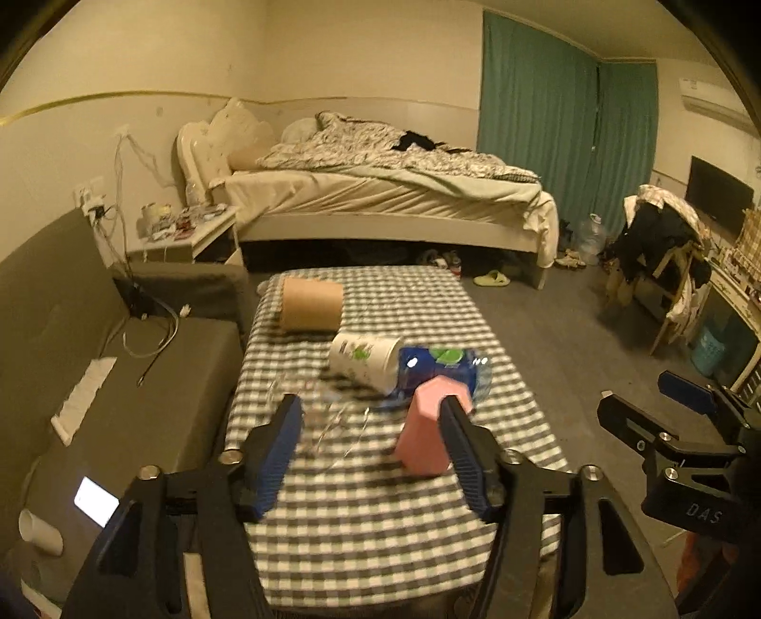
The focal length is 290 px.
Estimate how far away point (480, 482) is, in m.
0.069
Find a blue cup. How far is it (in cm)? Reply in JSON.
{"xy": [440, 367], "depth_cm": 31.9}
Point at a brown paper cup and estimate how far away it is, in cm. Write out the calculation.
Pixel: (312, 305)
Edges: (281, 304), (342, 310)
Apparent size = √((342 - 281)² + (310 - 304)²) = 61 px
Physical size ≈ 8.7 cm
Depth = focal length · physical size / apparent size = 290 · 8.7 / 61 = 41.4 cm
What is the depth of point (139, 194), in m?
0.907
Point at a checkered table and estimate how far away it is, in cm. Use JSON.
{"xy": [381, 500], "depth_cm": 25.3}
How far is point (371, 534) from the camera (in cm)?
22.5
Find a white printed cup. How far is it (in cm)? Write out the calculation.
Pixel: (364, 362)
Edges: (360, 383), (368, 334)
Apparent size = √((368 - 360)² + (383 - 334)²) = 50 px
Physical size ≈ 6.1 cm
Depth = focal length · physical size / apparent size = 290 · 6.1 / 50 = 35.4 cm
